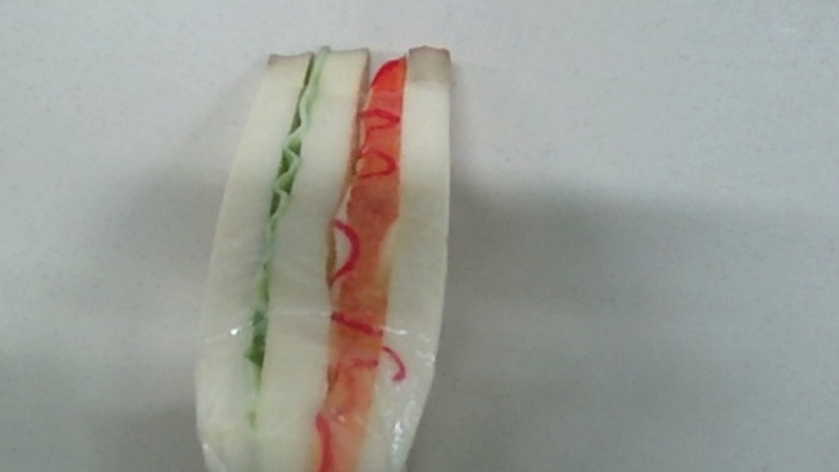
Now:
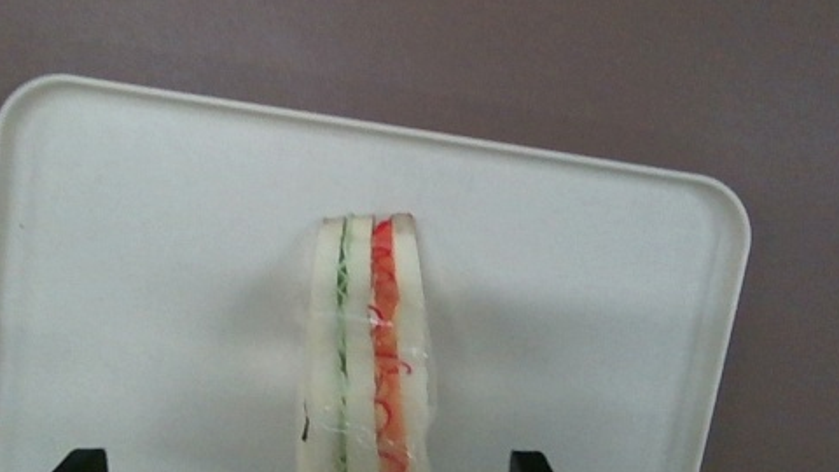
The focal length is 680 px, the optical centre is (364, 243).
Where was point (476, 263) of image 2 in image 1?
[555, 136]
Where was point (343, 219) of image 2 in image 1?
[308, 56]
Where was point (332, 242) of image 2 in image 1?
[283, 99]
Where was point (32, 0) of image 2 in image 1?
out of view
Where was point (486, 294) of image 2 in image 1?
[571, 195]
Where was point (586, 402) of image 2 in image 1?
[734, 384]
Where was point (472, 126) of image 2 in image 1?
out of view
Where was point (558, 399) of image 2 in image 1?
[687, 378]
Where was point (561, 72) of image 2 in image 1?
out of view
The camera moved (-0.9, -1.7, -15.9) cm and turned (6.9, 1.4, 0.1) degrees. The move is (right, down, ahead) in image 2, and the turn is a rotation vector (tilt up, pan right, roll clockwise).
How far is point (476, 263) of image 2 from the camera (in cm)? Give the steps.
Same point in image 1: (555, 136)
Lens distortion: small
With the camera's turn undone = (555, 136) rotated by (-6.9, -1.4, -0.1) degrees = (535, 219)
Parallax in x = 535 - 476 = 59 px
Pixels from centre = 535 - 364 = 171 px
Depth = (focal length * move right - pixels from centre * move ahead) / parallax = (680 * (-0.9) - 171 * (-15.9)) / 59 = (-612 - (-2718.9)) / 59 = 2106.9 / 59 = 35.7 cm
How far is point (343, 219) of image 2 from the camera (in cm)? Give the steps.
Same point in image 1: (308, 56)
Lens distortion: small
With the camera's turn undone = (308, 56) rotated by (-6.9, -1.4, -0.1) degrees = (293, 141)
Parallax in y = 141 - 219 = -78 px
Pixels from centre = 141 - 243 = -102 px
Depth = (focal length * move down - pixels from centre * move ahead) / parallax = (680 * (-1.7) - (-102) * (-15.9)) / (-78) = (-1156 - 1621.8) / (-78) = -2777.8 / (-78) = 35.6 cm
